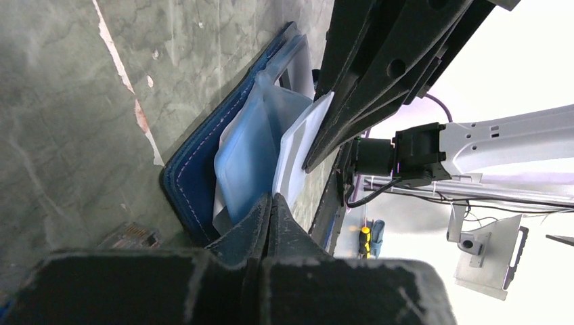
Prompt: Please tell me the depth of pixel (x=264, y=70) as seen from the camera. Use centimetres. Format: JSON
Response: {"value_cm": 15.9}

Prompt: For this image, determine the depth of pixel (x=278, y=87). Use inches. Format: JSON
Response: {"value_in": 6.3}

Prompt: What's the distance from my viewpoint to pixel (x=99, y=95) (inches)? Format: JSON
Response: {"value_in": 3.0}

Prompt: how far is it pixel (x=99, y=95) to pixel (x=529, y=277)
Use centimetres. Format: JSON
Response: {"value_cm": 118.7}

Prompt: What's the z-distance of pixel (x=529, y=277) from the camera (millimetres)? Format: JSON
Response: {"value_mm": 882}

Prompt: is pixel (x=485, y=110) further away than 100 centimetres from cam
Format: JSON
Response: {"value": false}

